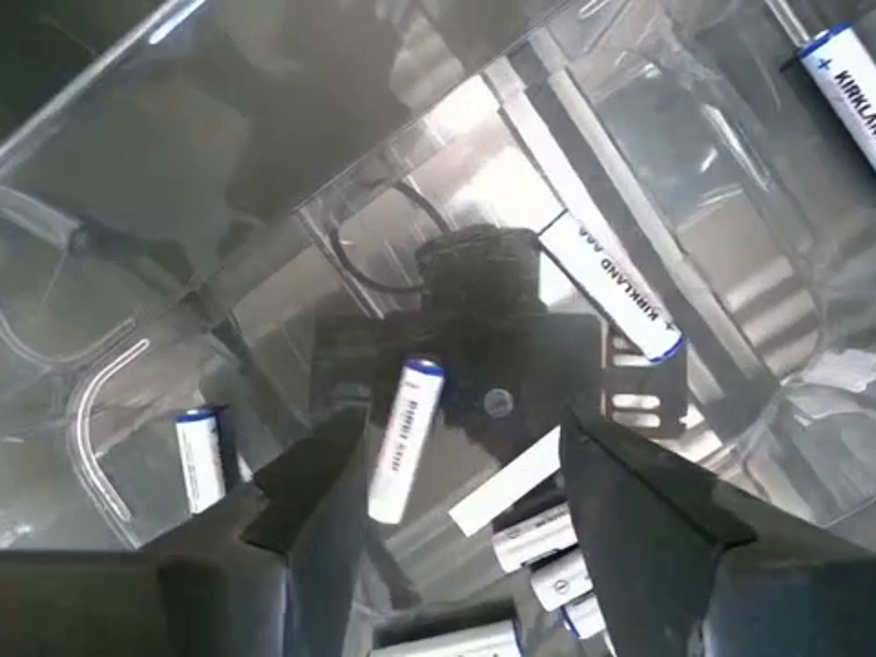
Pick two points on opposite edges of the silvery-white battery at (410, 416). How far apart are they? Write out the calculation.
Physical size ≈ 4.8 cm
Opposite edges: (381, 523), (427, 358)
Apparent size = √((427 − 381)² + (523 − 358)²) = 171 px
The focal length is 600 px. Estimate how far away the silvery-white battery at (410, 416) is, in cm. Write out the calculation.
Depth = focal length × physical size ÷ apparent size = 600 × 4.8 ÷ 171 = 16.8 cm
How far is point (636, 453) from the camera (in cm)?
8.3
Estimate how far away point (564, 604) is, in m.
0.154
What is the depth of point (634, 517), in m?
0.076
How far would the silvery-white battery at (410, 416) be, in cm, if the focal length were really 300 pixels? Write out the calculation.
Depth = focal length × physical size ÷ apparent size = 300 × 4.8 ÷ 171 = 8.4 cm
